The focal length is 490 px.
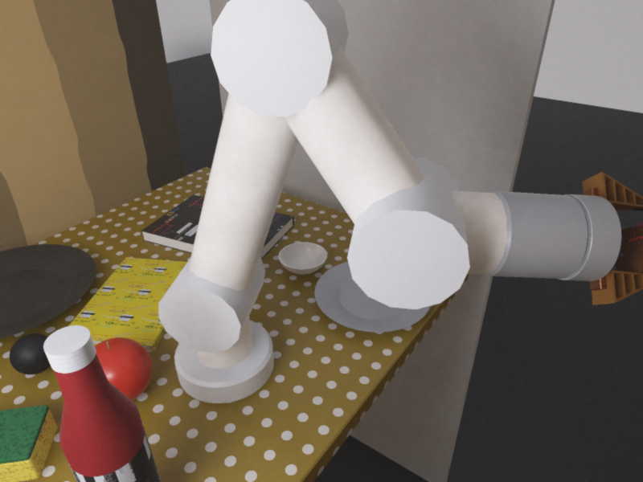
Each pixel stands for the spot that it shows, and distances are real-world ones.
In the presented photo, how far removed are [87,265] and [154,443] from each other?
37.3 centimetres

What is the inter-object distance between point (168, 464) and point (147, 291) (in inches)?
11.89

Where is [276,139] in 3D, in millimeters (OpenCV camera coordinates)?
(-38, -87, 419)

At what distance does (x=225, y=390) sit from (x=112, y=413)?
0.664 feet

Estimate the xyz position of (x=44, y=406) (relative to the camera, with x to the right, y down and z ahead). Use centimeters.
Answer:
(-30.2, 18.0, 53.1)

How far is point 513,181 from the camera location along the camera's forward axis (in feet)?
2.769

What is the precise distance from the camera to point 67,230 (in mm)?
919

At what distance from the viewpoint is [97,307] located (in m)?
0.716

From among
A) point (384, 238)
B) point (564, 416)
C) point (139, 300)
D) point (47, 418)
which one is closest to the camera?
point (384, 238)

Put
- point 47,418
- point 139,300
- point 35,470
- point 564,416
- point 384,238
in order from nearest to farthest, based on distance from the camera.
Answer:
point 384,238
point 35,470
point 47,418
point 139,300
point 564,416

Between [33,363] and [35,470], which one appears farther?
[33,363]

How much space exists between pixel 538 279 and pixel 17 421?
205.2 cm

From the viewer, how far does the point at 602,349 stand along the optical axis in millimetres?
1769

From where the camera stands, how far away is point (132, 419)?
38.9 cm

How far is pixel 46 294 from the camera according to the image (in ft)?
2.464

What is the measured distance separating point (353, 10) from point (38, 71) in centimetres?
58.0

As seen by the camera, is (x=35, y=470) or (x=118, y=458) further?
(x=35, y=470)

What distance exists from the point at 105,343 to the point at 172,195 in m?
0.527

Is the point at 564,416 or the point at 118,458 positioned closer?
the point at 118,458

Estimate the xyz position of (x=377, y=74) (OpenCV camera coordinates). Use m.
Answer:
(0.102, -0.305, 0.891)

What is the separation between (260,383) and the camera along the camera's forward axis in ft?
1.941

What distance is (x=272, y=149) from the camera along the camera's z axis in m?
0.423

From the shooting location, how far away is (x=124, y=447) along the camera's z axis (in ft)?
1.248
